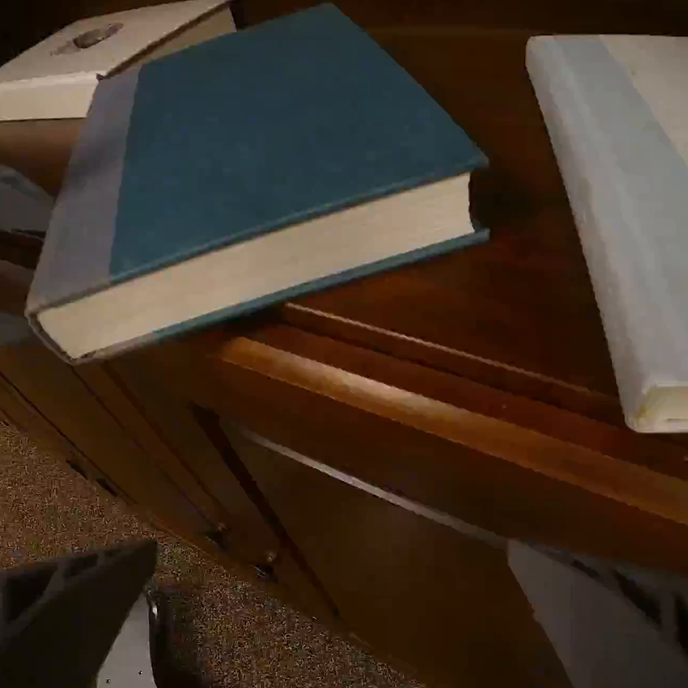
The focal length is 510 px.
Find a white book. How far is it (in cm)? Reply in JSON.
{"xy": [52, 79], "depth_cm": 35.1}
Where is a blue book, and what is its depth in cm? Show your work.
Location: (268, 163)
Edge pixels: (48, 231), (442, 110)
Size in the image = √((442 − 48)² + (231 − 110)²) = 412 px
Physical size ≈ 15.8 cm
Distance from the camera = focal length × physical size ÷ size in the image = 510 × 15.8 ÷ 412 = 19.6 cm
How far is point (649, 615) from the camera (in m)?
0.073
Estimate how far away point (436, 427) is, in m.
0.158
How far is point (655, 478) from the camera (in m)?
0.130
